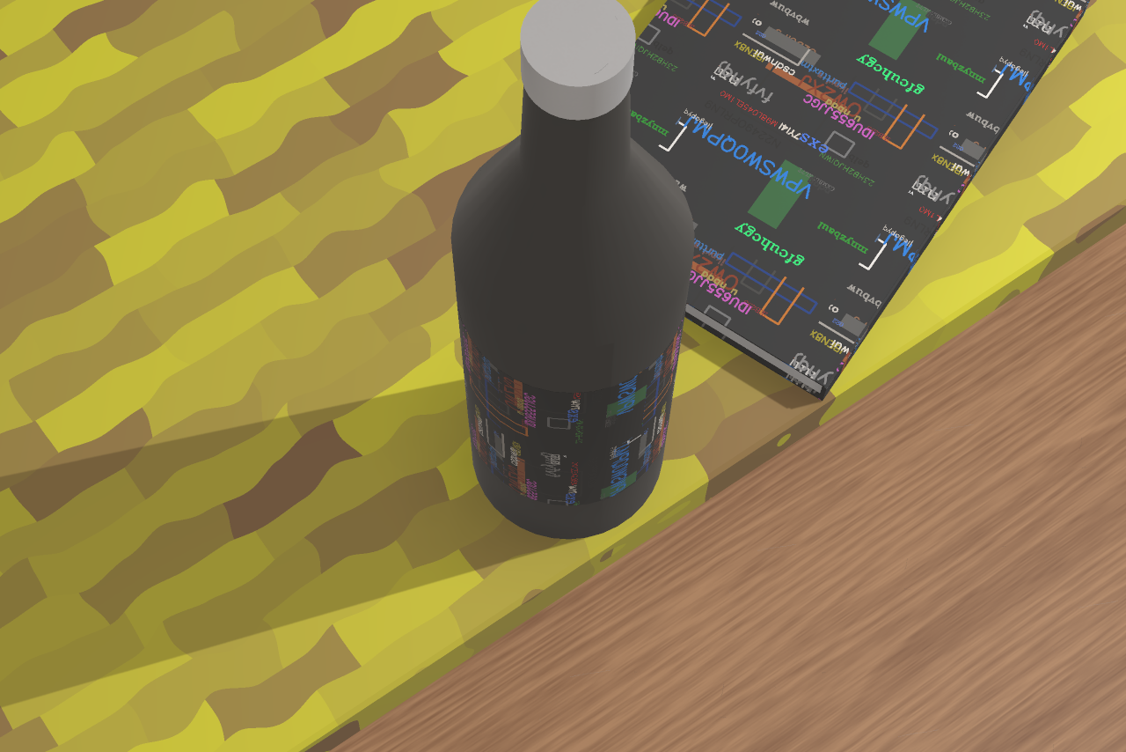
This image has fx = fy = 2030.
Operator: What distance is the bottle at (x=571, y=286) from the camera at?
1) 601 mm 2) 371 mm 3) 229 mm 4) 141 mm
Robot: 1
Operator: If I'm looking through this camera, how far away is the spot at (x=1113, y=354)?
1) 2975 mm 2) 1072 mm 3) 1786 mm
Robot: 3
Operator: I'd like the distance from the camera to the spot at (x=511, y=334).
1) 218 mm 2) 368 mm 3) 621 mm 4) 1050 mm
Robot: 3
